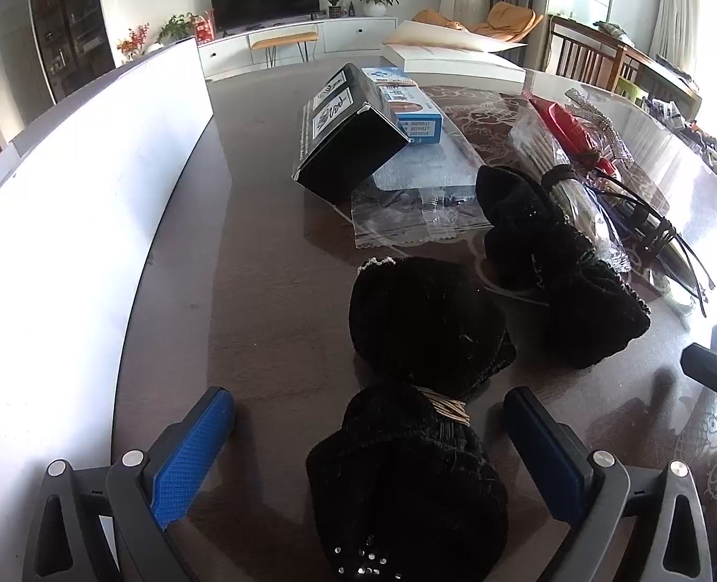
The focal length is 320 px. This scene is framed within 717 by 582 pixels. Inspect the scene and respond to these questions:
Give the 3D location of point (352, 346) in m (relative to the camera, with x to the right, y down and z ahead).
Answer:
(-0.003, 0.023, 0.131)

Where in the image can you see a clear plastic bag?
[416, 199]

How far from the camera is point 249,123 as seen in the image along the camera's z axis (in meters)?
0.272

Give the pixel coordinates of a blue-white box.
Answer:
(406, 105)

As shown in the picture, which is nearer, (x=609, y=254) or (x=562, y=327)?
(x=562, y=327)

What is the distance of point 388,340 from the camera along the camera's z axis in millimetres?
100

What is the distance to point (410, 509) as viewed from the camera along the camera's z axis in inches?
2.59

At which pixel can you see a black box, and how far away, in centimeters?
(349, 142), 14.8 centimeters

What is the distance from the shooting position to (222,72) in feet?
6.819

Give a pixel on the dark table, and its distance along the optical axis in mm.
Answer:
(250, 302), 145 mm

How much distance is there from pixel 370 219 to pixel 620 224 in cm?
18.4

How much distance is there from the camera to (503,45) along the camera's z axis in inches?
15.23

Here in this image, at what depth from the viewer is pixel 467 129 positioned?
0.254 metres

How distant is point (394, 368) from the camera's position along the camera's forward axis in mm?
99

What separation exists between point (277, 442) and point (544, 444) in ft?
0.302

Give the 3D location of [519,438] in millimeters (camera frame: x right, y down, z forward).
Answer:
(56, 51, 93)

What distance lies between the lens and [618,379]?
0.114 metres

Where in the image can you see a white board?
(74, 199)

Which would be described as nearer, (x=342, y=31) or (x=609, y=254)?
(x=609, y=254)

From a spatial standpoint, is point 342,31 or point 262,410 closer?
point 262,410

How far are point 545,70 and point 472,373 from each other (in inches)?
111.39

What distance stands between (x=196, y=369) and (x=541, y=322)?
16.0cm
